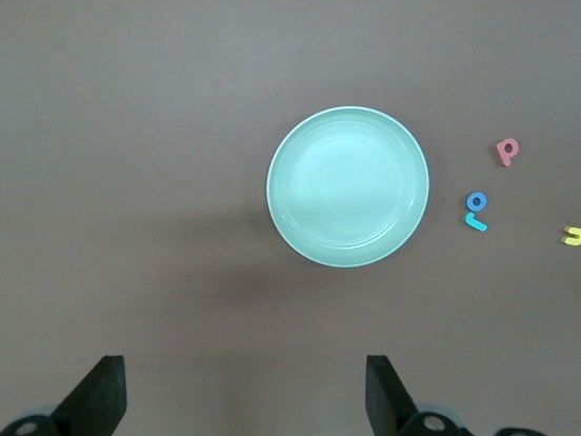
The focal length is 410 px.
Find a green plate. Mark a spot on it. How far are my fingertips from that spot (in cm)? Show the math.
Where the fingertips would meet: at (247, 364), depth ≈ 16.4 cm
Green plate: at (347, 178), depth ≈ 51.3 cm
Forward = object depth − fingertip depth = 51.3 − 16.4 = 34.9 cm
Right of the fingertips ≈ 10.5 cm
Down from the fingertips ≈ -10.2 cm
Straight-line distance = √(forward² + right² + down²) = √(34.9² + 10.5² + (-10.2)²) = 37.8 cm
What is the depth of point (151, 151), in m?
0.51
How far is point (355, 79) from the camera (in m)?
0.49
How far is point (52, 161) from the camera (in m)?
0.51
